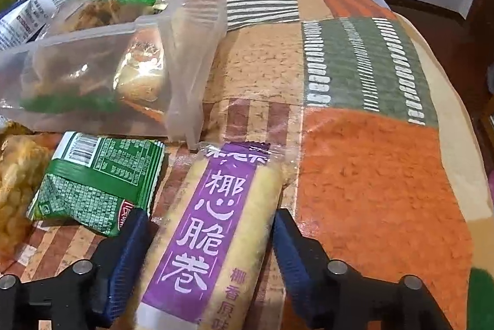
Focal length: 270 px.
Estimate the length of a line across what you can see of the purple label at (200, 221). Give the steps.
Physical size ≈ 2.0 cm
Edge pixels: (183, 214), (232, 236)
Size in the image = √((232 - 183)² + (236 - 214)²) = 54 px
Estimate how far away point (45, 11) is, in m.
0.18
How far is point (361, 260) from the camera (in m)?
0.10
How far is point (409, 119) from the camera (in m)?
0.14
